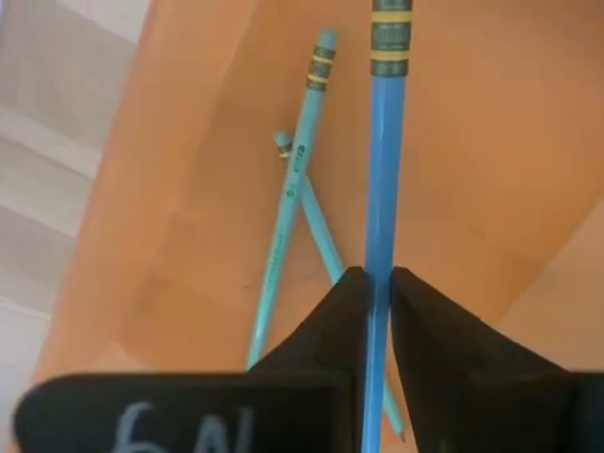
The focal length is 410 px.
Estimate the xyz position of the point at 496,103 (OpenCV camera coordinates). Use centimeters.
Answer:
(7.7, -4.9, 15.4)

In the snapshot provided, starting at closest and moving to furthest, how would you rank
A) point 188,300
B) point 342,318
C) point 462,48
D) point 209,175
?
point 342,318, point 462,48, point 209,175, point 188,300

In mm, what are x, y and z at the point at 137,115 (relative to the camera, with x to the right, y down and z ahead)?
(-66, -45, 169)

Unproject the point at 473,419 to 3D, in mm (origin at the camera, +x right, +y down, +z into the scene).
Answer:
(24, 27, 55)

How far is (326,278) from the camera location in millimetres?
194

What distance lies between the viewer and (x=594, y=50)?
0.460ft

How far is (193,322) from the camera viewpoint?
8.27 inches

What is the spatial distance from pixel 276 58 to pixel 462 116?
0.08 metres

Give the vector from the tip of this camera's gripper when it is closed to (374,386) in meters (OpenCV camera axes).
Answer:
(0.000, 0.026, 0.002)

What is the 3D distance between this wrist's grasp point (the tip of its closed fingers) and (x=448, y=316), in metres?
0.03

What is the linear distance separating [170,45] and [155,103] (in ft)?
0.08

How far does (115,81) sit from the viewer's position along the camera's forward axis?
6.49 inches

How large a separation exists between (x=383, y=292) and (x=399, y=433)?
163 mm

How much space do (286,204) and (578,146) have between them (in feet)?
0.41

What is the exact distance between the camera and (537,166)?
0.16 m

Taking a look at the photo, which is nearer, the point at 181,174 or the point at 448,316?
the point at 448,316

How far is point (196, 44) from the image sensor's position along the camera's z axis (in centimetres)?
15.6

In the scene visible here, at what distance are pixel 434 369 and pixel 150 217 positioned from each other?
15.2cm

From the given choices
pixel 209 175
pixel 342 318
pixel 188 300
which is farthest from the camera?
pixel 188 300

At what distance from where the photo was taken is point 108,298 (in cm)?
20.8

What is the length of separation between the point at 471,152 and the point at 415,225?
0.04m

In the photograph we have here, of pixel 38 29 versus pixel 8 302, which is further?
pixel 8 302

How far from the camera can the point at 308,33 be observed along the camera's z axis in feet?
0.49

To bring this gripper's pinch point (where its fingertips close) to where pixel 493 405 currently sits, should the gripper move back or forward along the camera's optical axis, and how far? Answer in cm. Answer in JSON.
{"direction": "back", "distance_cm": 5.8}

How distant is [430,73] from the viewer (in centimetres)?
15.2

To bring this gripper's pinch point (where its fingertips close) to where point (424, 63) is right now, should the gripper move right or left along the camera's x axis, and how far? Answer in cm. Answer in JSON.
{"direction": "right", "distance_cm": 2.7}
